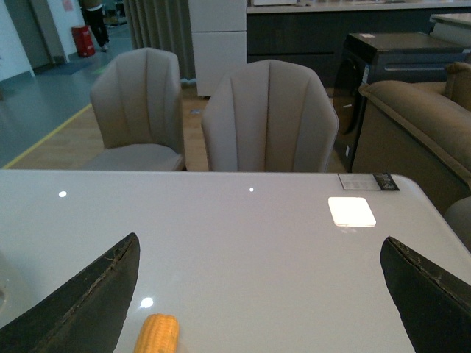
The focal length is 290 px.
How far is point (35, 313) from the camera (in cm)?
6.4
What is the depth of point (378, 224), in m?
0.638
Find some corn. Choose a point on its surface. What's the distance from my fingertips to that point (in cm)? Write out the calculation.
Where the fingertips would meet: pixel (258, 245), depth ≈ 10.0 cm
Corn: pixel (157, 337), depth ≈ 37.0 cm
Ahead = object depth - fingertip depth = 37.0 - 10.0 = 27.0 cm
Right of the fingertips ≈ -10.7 cm
Down from the fingertips ≈ 17.8 cm
Total distance = sqrt(ahead^2 + right^2 + down^2) = sqrt(27.0^2 + (-10.7)^2 + 17.8^2) = 34.1 cm
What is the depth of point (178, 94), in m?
1.319
